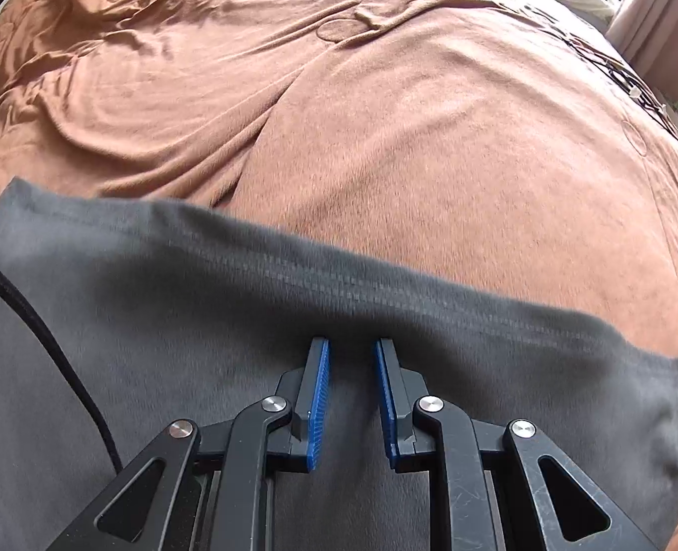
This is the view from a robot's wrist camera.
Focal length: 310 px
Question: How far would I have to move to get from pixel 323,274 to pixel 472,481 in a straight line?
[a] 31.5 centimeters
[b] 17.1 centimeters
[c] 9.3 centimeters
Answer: [c]

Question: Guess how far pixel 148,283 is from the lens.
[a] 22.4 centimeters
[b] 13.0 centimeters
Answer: [b]

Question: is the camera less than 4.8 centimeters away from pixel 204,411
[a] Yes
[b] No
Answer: [b]

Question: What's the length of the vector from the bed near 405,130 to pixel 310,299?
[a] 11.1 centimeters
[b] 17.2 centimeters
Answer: [a]

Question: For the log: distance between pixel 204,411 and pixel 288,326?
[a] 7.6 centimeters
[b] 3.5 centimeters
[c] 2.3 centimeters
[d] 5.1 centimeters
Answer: [d]

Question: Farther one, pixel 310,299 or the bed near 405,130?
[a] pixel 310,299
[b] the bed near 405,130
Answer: [b]

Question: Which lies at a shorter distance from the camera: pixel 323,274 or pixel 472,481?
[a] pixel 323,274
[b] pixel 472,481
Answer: [b]

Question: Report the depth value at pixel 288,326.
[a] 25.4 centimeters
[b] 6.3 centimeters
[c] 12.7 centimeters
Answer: [c]

